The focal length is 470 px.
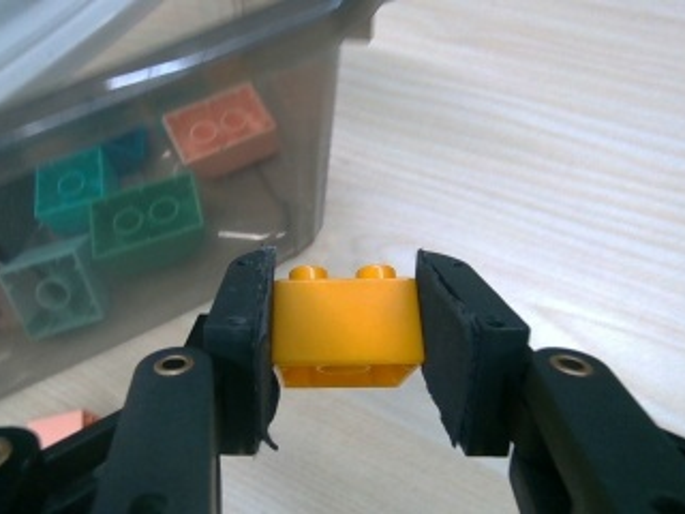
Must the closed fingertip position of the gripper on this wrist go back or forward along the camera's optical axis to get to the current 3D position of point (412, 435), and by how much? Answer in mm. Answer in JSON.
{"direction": "forward", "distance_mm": 66}

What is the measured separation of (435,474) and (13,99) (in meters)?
0.305

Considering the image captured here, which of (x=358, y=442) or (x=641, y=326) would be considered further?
(x=641, y=326)

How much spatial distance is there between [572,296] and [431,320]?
14.2cm

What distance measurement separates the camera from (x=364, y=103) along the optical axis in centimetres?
26.3

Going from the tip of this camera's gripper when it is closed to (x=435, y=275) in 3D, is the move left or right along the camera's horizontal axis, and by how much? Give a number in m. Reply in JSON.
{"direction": "right", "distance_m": 0.018}

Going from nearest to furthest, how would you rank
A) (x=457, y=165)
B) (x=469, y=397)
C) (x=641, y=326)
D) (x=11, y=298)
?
(x=469, y=397) < (x=11, y=298) < (x=641, y=326) < (x=457, y=165)

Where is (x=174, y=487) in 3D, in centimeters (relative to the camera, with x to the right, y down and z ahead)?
(-1.8, 2.4, 4.7)

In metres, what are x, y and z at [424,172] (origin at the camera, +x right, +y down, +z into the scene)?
(0.041, -0.043, 0.239)

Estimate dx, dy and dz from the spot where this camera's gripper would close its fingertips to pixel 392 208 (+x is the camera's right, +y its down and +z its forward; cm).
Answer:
(2.4, -3.0, 11.6)

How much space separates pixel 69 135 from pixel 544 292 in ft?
0.619

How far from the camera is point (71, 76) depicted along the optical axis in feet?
0.920

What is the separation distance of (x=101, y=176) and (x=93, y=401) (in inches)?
4.64

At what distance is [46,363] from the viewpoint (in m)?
0.174

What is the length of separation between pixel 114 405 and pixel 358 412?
99mm

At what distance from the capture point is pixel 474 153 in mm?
245

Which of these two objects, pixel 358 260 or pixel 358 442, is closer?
pixel 358 442

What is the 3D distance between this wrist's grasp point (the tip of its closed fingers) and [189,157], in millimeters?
53

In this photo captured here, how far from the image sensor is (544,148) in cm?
24.6

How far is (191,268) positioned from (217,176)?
2.00 inches

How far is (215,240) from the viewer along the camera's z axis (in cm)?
16.5

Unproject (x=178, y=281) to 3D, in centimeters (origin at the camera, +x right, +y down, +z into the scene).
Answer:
(-6.3, 0.9, 17.5)

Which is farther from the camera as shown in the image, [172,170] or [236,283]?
[172,170]

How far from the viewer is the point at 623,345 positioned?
19.6 centimetres

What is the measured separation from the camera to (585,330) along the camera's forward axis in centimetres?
19.9

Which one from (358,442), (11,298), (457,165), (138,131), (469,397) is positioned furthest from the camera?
(457,165)

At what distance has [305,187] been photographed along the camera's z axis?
168 mm
